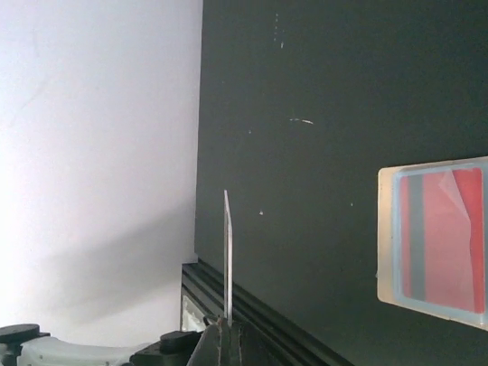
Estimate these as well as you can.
Q: How wide do my fingers need to spread to hold the red-blotched card at (441,202)?
A: 5.1 cm.
Q: Estimate the actual length of the red-blotched card at (441,202).
A: 8.7 cm.
